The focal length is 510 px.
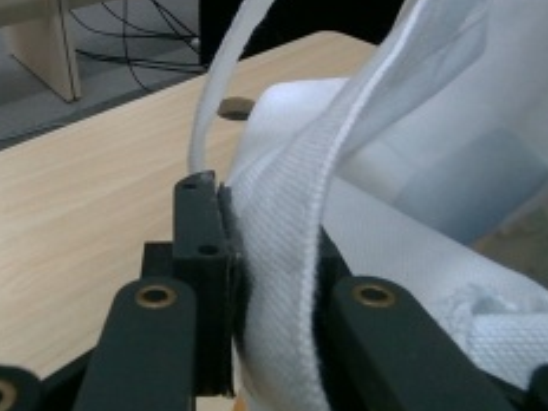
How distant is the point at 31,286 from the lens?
1.110ft

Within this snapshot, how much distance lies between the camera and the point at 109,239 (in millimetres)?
383

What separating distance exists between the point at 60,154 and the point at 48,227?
4.15 inches

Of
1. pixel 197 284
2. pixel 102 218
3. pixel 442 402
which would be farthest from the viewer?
pixel 102 218

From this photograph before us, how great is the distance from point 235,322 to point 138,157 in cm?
41.6

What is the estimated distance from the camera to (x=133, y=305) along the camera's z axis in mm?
66

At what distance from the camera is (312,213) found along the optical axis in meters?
0.080

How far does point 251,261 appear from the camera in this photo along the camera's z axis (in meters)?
0.085

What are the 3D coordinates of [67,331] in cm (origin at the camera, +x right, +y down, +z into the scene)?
(-13.2, 8.1, 31.5)

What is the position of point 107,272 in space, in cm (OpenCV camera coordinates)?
(-12.0, 4.9, 35.7)

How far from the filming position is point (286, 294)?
7.6cm

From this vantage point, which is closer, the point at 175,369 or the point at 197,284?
the point at 175,369

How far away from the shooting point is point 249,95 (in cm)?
59.1

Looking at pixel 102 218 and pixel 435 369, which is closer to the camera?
pixel 435 369

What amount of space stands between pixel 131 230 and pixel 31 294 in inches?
3.59

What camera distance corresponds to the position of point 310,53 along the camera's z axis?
27.94 inches

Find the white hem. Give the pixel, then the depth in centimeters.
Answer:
(282,249), 8.0 centimeters

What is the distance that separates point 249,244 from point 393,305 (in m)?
0.027
